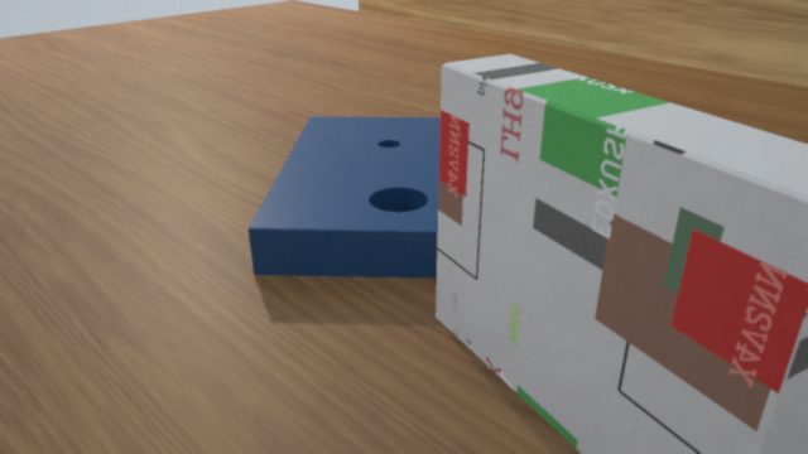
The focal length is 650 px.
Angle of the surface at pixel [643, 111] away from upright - 90°
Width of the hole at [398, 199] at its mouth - 1.0 inches
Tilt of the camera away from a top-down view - 63°
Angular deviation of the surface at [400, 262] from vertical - 0°
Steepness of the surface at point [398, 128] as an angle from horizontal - 0°
